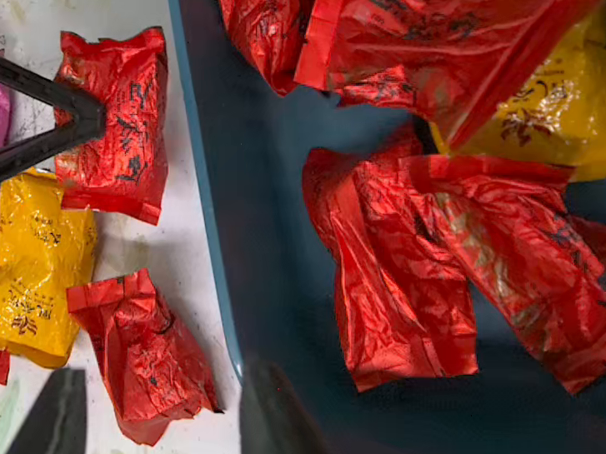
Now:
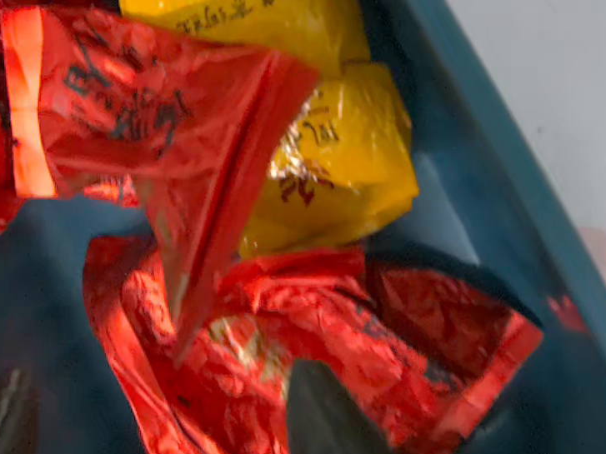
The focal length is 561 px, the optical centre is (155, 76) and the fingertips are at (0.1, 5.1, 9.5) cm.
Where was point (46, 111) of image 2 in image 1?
[347, 18]
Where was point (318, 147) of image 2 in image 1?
[545, 100]
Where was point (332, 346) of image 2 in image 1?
[520, 249]
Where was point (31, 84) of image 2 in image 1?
[334, 2]
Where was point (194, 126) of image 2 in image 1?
[492, 25]
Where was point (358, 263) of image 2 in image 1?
[561, 187]
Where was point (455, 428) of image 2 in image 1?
[603, 357]
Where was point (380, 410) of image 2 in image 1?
[548, 308]
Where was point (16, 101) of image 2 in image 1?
[316, 12]
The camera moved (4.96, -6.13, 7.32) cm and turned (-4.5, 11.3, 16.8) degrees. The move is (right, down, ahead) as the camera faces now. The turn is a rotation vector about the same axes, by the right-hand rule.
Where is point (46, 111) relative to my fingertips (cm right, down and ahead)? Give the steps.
Same point in image 1: (347, 18)
Lens distortion: small
Corrected for the turn = (347, 18) rotated by (4.5, -11.3, -16.8) degrees = (203, -59)
Shift in y = -59 - 111 = -170 px
Pixels from centre = -59 - 76 = -135 px
Depth = (focal length · move down - pixels from centre · move ahead) / shift = (561 · (-6.13) - (-135) · 7.32) / (-170) = (-3438.93 - (-988.2)) / (-170) = -2450.73 / (-170) = 14.4 cm
Right of the camera = (x - centre x) · depth / focal length = (46 - 155) · 14.4 / 561 = -2.8 cm
Down from the camera = (y - centre y) · depth / focal length = (111 - 76) · 14.4 / 561 = 0.9 cm
Offset = (right, down, depth) - fingertips = (-2.8, 0.9, 14.4) - (0.1, 5.1, 9.5) = (-2.9, -4.2, 4.9) cm
Would the fingertips close on that exact spot? no
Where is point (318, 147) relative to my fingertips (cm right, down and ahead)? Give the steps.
Same point in image 1: (545, 100)
Lens distortion: small
Corrected for the turn = (545, 100) rotated by (4.5, -11.3, -16.8) degrees = (388, -31)
Shift in y = -31 - 147 = -178 px
Pixels from centre = -31 - 76 = -107 px
Depth = (focal length · move down - pixels from centre · move ahead) / shift = (561 · (-6.13) - (-107) · 7.32) / (-178) = (-3438.93 - (-783.24)) / (-178) = -2655.69 / (-178) = 14.9 cm
Right of the camera = (x - centre x) · depth / focal length = (318 - 155) · 14.9 / 561 = 4.3 cm
Down from the camera = (y - centre y) · depth / focal length = (147 - 76) · 14.9 / 561 = 1.9 cm
Offset = (right, down, depth) - fingertips = (4.3, 1.9, 14.9) - (0.1, 5.1, 9.5) = (4.2, -3.2, 5.4) cm
Would the fingertips close on that exact spot? no
